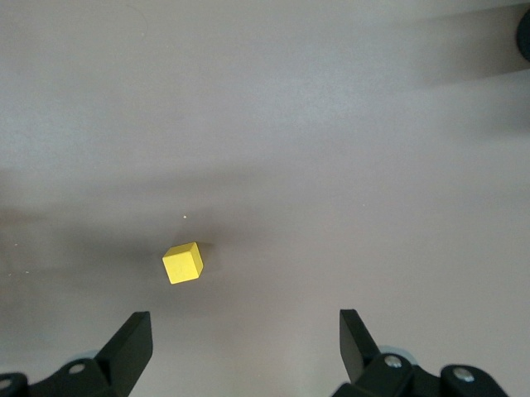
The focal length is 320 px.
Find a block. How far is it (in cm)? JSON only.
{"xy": [182, 262], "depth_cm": 51.8}
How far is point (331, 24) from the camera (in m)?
0.490
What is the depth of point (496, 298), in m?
0.585
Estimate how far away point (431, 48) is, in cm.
49.6
